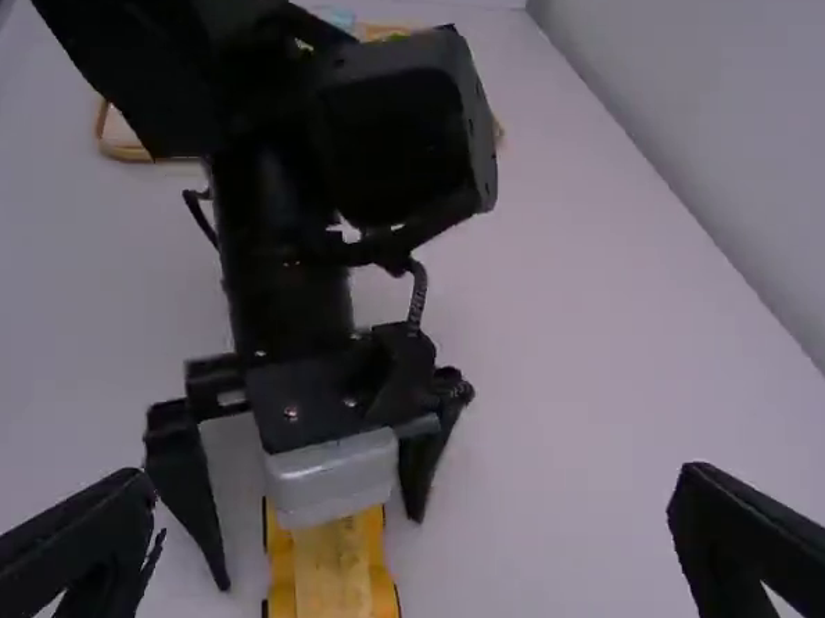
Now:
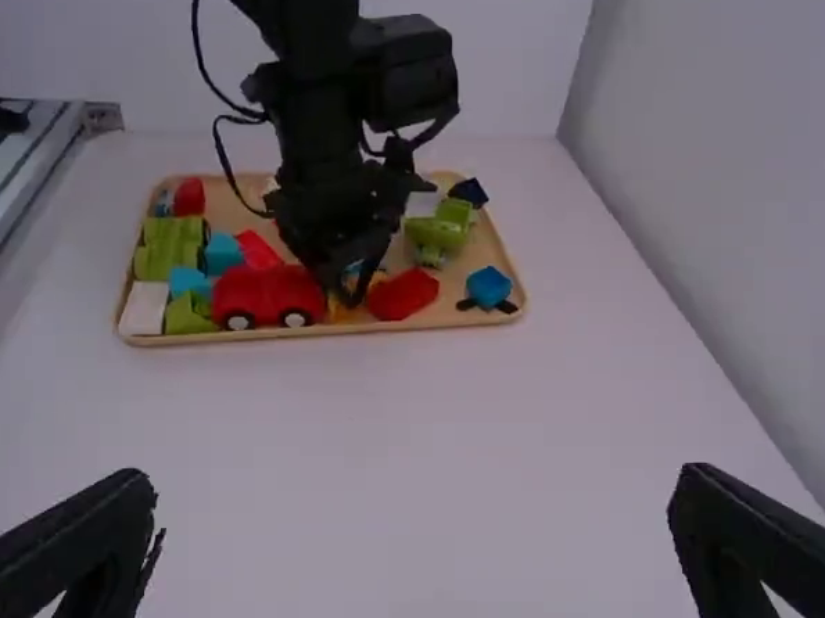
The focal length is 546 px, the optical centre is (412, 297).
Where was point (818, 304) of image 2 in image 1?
[773, 125]
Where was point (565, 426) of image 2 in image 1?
[545, 237]
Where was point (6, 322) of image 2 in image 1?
out of view
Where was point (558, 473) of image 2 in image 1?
[541, 272]
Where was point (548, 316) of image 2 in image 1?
[525, 154]
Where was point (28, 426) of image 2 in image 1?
[17, 224]
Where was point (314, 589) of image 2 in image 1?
hidden
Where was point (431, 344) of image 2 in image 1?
hidden
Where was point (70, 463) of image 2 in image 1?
[67, 255]
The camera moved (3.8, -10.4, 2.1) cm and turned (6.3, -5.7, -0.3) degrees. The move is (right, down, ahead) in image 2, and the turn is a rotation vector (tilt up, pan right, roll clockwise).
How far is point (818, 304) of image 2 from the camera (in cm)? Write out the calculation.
Match in image 1: (773, 125)
Lens distortion: small
Corrected for the turn = (773, 125) rotated by (-6.3, 5.7, 0.3) degrees = (845, 181)
Disparity in y = 181 − 304 = -123 px
Pixels from centre = 181 − 297 = -116 px
Depth = (focal length × move down − pixels from centre × move ahead) ÷ disparity = (546 × (-10.4) − (-116) × 2.1) ÷ (-123) = (-5678.4 − (-243.6)) ÷ (-123) = -5434.8 ÷ (-123) = 44.2 cm
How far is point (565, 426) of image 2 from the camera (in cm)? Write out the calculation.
Match in image 1: (545, 237)
Lens distortion: small
Corrected for the turn = (545, 237) rotated by (-6.3, 5.7, 0.3) degrees = (603, 297)
Disparity in y = 297 − 426 = -129 px
Pixels from centre = 297 − 297 = 0 px
Depth = (focal length × move down − pixels from centre × move ahead) ÷ disparity = (546 × (-10.4) − 0 × 2.1) ÷ (-129) = (-5678.4 − 0) ÷ (-129) = -5678.4 ÷ (-129) = 44.0 cm
